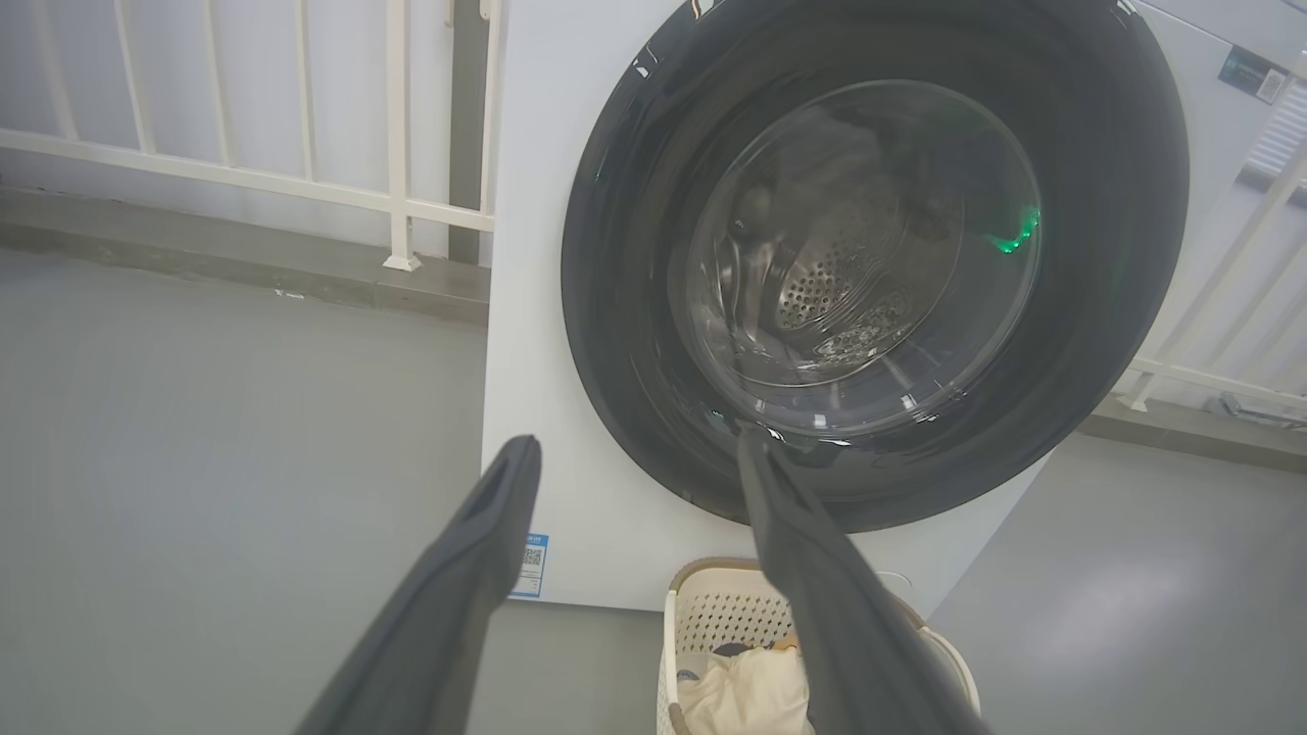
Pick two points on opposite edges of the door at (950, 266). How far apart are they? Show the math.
True size: about 47.3 cm
Edges: (561, 266), (1173, 266)
Size in pixels = 1173 - 561 = 612 px
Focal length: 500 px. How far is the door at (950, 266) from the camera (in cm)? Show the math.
Distance = focal length * true size / size in pixels = 500 * 47.3 / 612 = 38.6 cm
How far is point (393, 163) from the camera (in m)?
1.136
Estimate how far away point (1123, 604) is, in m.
0.858
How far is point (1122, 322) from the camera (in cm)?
40.1
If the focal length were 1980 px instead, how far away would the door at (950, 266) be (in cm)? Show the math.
Distance = focal length * true size / size in pixels = 1980 * 47.3 / 612 = 153.0 cm
